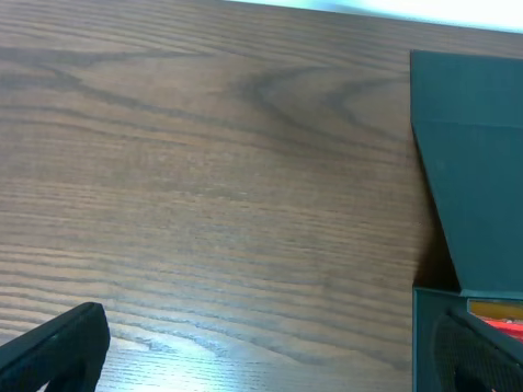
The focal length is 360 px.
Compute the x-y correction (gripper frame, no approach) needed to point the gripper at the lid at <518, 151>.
right by 242mm / down by 38mm
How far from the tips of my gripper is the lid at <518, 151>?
356mm
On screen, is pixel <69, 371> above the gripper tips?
no
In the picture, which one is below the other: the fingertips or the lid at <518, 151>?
the fingertips
